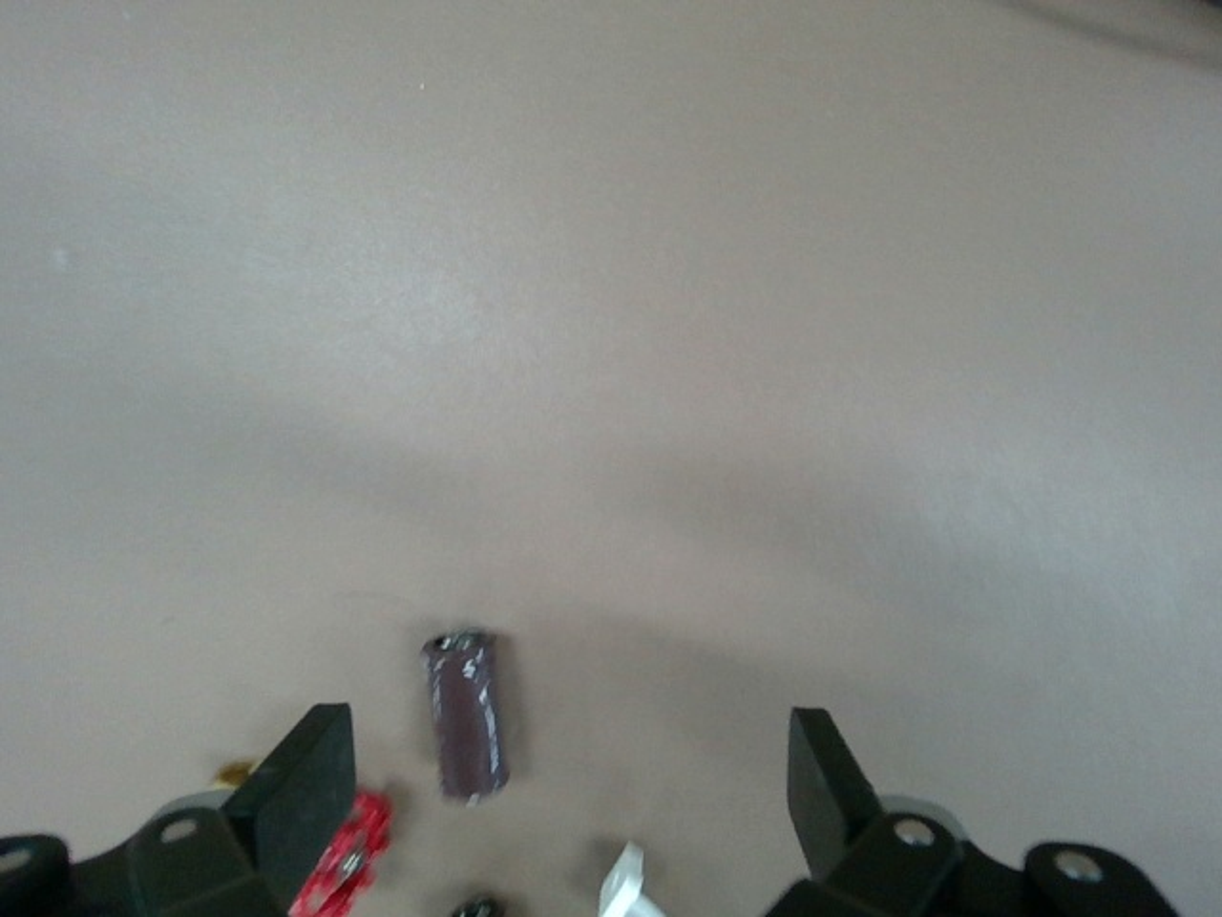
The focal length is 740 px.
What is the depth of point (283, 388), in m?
0.307
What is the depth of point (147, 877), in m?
0.094
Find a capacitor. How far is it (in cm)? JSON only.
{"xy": [466, 715], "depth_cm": 29.5}
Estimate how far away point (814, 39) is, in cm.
29.1
